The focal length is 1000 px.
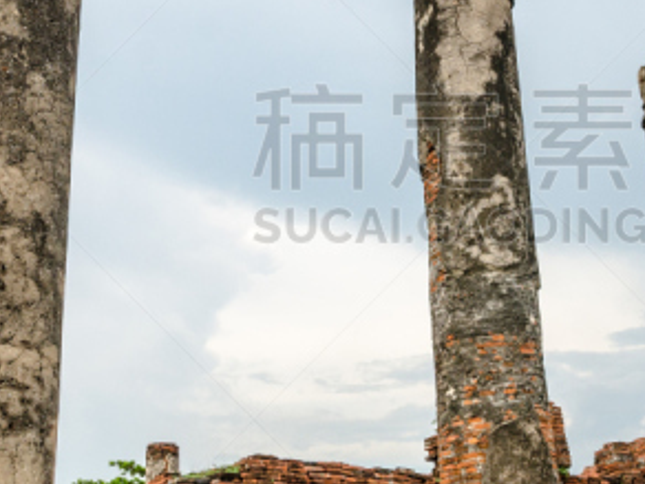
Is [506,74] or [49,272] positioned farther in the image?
[506,74]

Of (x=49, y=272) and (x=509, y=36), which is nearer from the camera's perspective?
(x=49, y=272)

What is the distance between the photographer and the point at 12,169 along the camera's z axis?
4406mm

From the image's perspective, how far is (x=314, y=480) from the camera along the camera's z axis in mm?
10552

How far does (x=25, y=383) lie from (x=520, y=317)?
306cm

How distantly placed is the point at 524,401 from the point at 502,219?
45.4 inches

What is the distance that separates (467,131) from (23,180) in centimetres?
300

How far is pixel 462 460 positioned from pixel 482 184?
1724mm

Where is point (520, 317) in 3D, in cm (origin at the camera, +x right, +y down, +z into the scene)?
(124, 47, 616)

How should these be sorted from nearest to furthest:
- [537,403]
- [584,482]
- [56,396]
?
[56,396] < [537,403] < [584,482]

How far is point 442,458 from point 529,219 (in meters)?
1.60

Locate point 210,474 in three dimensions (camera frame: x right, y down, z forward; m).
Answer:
(-0.99, 2.19, 10.09)

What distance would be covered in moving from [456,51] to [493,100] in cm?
44

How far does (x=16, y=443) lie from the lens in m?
4.11

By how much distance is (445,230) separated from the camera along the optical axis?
646 cm

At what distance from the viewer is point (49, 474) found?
14.0 feet

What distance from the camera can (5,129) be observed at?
4.43m

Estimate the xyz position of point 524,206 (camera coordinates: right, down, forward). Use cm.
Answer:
(133, -23, 643)

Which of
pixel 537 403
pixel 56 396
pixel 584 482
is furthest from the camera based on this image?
pixel 584 482

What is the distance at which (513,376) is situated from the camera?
6.03 meters

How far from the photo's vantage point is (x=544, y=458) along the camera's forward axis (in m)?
5.94

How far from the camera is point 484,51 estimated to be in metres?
6.63
